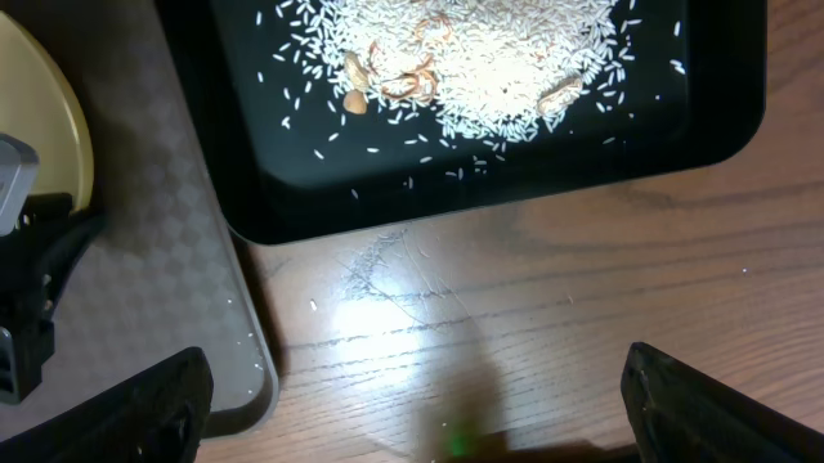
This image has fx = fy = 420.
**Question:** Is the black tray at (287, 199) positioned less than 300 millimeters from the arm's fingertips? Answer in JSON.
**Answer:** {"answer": true}

